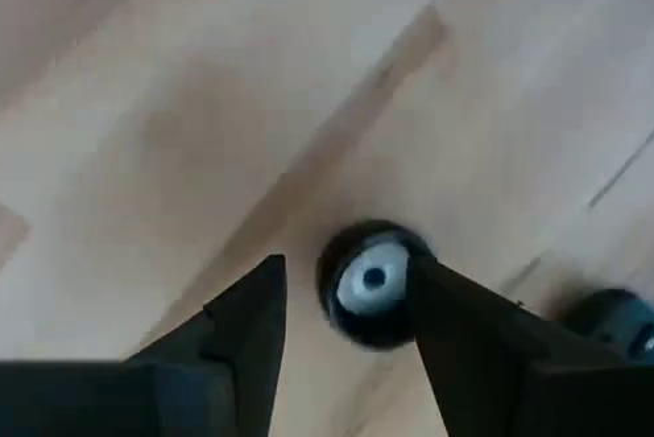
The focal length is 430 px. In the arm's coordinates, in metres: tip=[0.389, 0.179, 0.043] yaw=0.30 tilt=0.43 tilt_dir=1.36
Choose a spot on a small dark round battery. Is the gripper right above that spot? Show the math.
Small dark round battery: pixel (373, 283)
Going straight down, the gripper lands at: (337, 270)
Error right in the image: about 0.011 m
Error up in the image: about -0.003 m
Image right, in the arm's axes = (cos(yaw), sin(yaw)) = (cos(0.30), sin(0.30)) = (0.955, 0.296)
Image up, in the arm's axes = (-sin(yaw), cos(yaw)) = (-0.296, 0.955)
Move = error right * image right + error up * image up = 0.011 * (0.955, 0.296) + (-0.003) * (-0.296, 0.955) = (0.011, 0.000) m
New position = tip + move = (0.389, 0.179) + (0.011, 0.000) = (0.400, 0.179) m
Distance to move = sqrt(0.011^2 + 0.000^2) = 0.011 m
Lined up (within 0.02 m)? 0.011 < 0.02, so yes
